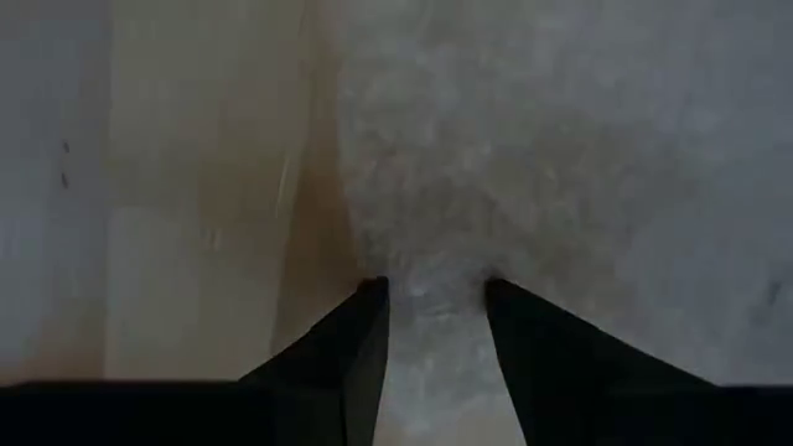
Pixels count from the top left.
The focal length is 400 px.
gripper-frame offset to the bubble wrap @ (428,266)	0.3 centimetres left, 1.1 centimetres up and 0.5 centimetres back
